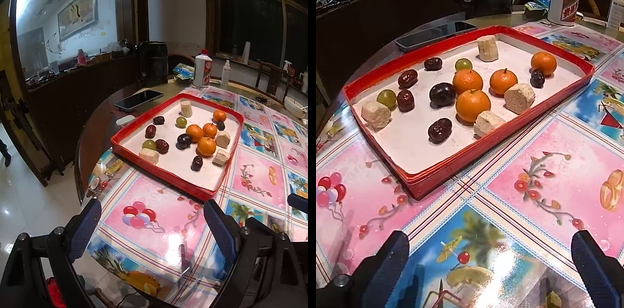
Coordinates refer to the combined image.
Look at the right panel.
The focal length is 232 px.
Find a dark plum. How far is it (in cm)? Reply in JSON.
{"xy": [442, 94], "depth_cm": 24.3}
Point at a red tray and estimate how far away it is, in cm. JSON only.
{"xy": [454, 169], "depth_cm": 19.3}
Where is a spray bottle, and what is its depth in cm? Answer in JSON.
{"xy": [614, 13], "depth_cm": 54.2}
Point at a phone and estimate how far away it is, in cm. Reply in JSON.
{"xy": [435, 35], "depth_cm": 39.7}
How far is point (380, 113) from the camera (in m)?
0.225
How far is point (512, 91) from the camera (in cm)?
23.9
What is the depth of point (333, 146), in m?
0.226
